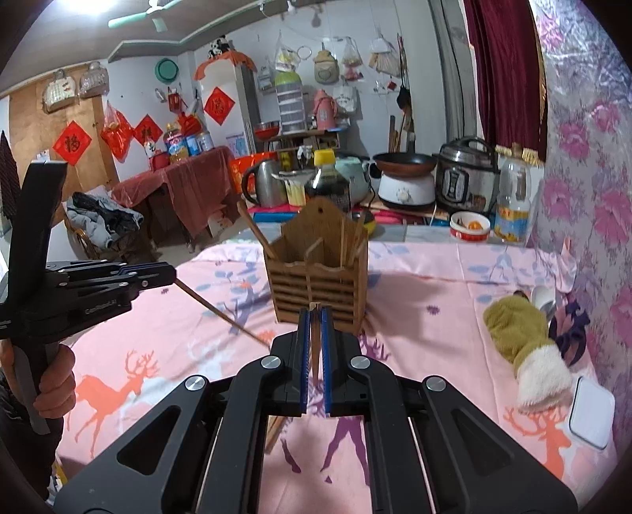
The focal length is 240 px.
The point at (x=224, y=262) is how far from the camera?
25.4 inches.
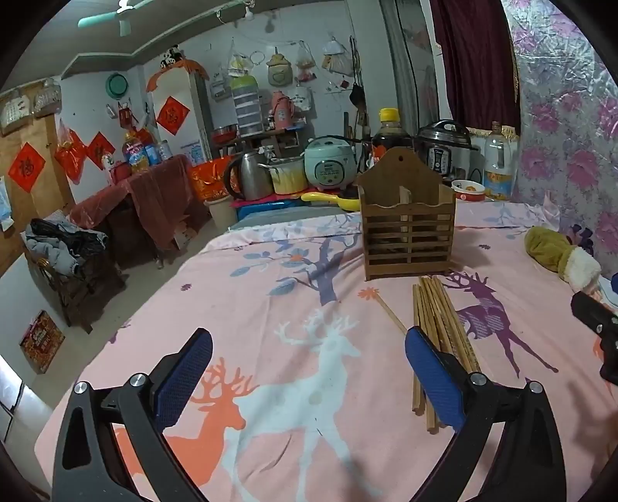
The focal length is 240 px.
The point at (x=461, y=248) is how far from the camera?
15.6 inches.
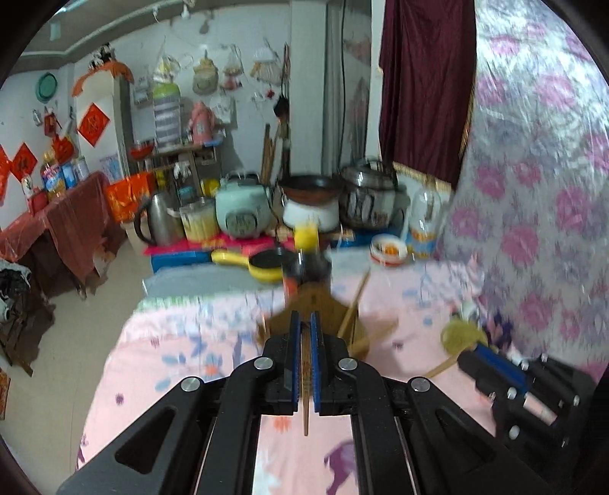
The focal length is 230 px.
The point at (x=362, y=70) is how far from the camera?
65.4 inches.
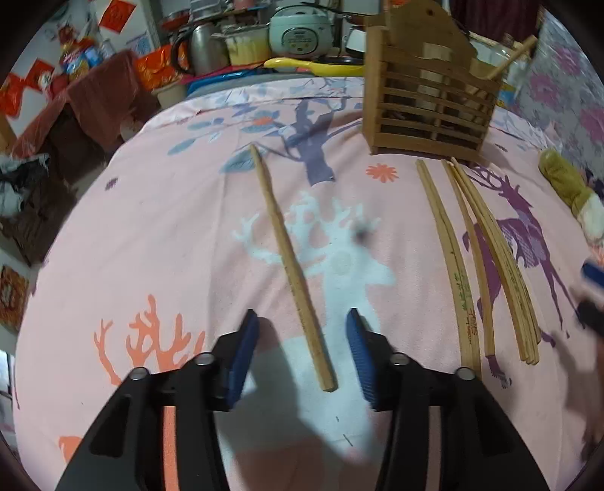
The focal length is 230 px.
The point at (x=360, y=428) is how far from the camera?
3.6 inches.
